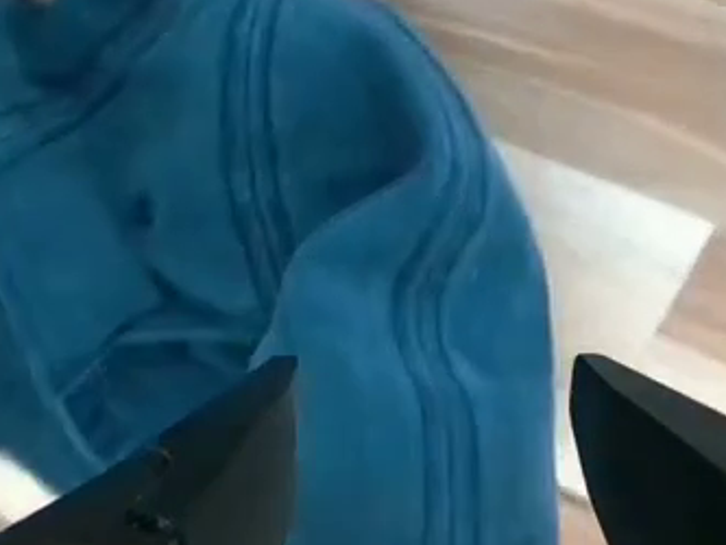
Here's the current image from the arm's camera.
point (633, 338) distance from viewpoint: 18.8 centimeters
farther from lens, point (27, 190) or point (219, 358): point (219, 358)
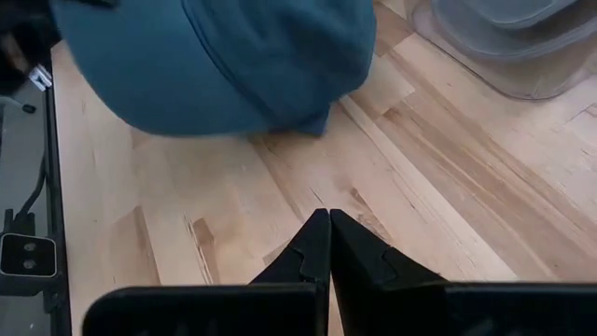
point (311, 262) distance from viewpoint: 6.6 centimeters
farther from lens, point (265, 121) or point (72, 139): point (72, 139)
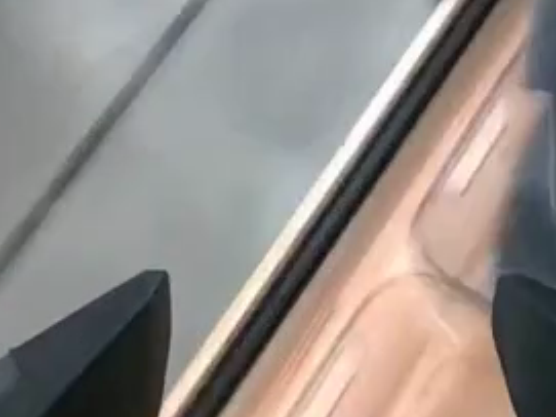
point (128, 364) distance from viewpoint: 8.4 centimeters
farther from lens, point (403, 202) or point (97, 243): point (97, 243)
